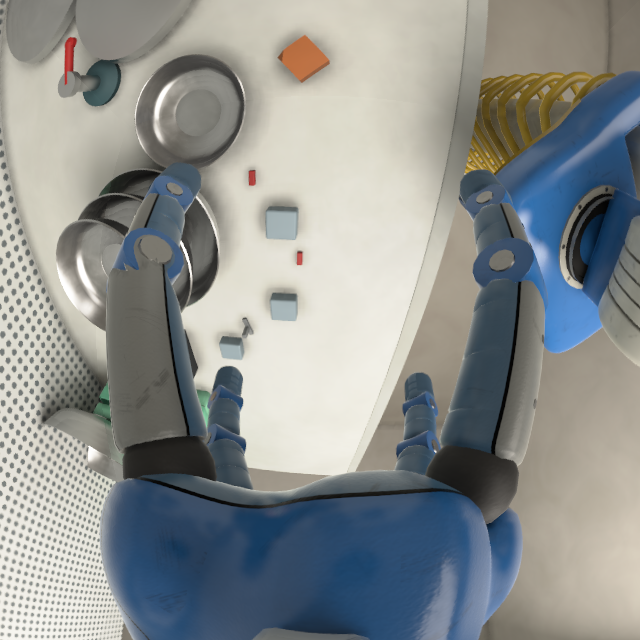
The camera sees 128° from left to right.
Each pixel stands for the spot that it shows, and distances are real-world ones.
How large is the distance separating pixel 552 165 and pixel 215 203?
0.473 metres

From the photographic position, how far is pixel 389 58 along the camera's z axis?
0.273 meters

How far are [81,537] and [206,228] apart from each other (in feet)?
3.763

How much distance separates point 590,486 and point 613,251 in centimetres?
152.2

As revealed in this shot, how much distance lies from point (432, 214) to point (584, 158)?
0.276 m

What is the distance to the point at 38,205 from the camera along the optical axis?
39.6cm

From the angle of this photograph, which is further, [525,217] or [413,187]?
[413,187]

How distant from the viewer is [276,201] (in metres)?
0.429

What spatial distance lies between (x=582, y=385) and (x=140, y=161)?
6.371 ft

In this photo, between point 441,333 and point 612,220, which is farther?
point 441,333

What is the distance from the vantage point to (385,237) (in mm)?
461

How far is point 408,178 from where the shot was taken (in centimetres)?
39.3

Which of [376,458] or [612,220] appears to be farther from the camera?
[376,458]

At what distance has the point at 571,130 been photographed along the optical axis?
0.544ft

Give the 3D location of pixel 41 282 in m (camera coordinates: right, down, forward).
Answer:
(-0.783, -0.105, 0.525)

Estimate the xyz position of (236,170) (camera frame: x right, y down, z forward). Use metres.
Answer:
(-0.132, -0.236, 0.395)

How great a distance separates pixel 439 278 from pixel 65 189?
5.274ft

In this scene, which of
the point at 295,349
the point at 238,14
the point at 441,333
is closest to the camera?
the point at 238,14

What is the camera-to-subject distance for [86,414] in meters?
0.563

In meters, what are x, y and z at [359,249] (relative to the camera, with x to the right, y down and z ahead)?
(0.068, -0.121, 0.479)

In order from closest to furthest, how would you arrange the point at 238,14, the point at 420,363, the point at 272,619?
the point at 272,619, the point at 238,14, the point at 420,363

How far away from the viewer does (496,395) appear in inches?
1.71

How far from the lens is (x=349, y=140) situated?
1.187 feet
